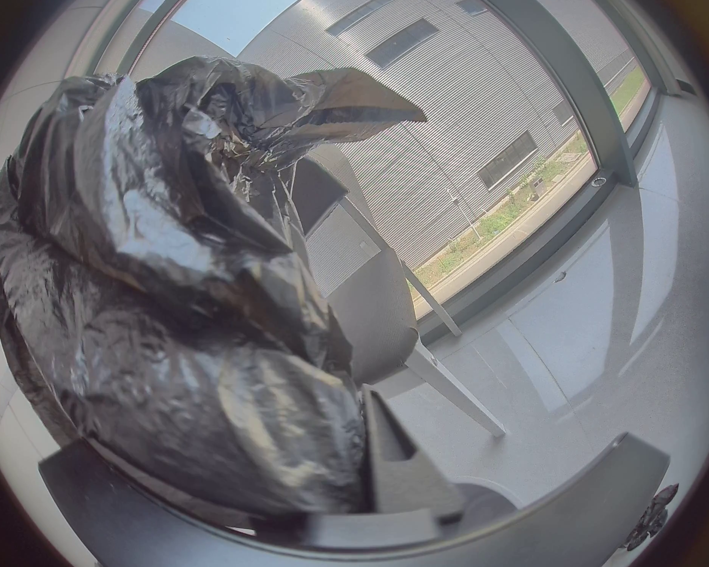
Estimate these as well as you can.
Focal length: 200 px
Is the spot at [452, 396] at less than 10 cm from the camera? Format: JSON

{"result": false}

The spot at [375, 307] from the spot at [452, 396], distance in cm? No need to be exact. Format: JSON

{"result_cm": 18}

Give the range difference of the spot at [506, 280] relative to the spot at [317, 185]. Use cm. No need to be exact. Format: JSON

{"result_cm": 11}

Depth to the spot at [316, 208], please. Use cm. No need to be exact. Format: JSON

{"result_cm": 49}

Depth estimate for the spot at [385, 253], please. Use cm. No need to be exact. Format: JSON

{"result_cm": 47}

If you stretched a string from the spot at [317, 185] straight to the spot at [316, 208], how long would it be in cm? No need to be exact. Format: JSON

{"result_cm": 6}

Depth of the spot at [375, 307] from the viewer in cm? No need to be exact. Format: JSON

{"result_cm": 28}

